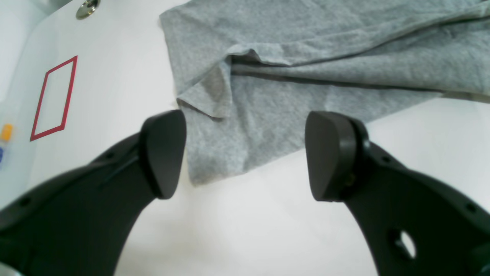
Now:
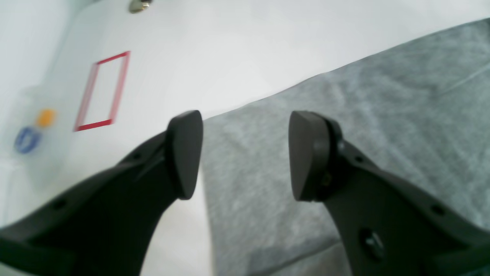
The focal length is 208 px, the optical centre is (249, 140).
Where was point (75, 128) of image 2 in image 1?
[31, 138]
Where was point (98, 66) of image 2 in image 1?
[47, 75]
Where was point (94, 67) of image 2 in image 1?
[45, 77]
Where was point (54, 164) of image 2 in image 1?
[11, 177]
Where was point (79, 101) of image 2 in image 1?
[33, 112]
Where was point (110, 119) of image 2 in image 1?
[61, 125]
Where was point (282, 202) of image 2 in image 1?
[220, 175]
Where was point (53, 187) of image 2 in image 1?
[12, 199]
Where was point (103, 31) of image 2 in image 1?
[54, 40]
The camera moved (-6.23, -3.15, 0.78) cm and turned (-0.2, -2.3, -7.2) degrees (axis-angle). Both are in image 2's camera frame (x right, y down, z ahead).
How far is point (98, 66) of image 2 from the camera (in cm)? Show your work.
Match in image 1: (47, 75)
Lens distortion: small
Without the rotation = (47, 75) rotated by (0.2, 2.3, 7.2) degrees = (72, 53)
Parallax in x = 72 - 98 = -26 px
Pixels from centre = 72 - 249 = -177 px
Depth = (focal length × move right - pixels from centre × move ahead) / parallax = (208 × (-6.23) - (-177) × 0.78) / (-26) = (-1295.84 - (-138.06)) / (-26) = -1157.78 / (-26) = 44.5 cm
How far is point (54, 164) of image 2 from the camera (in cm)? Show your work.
Match in image 1: (11, 177)
Lens distortion: too large to triangulate
Depth ≈ 38.1 cm
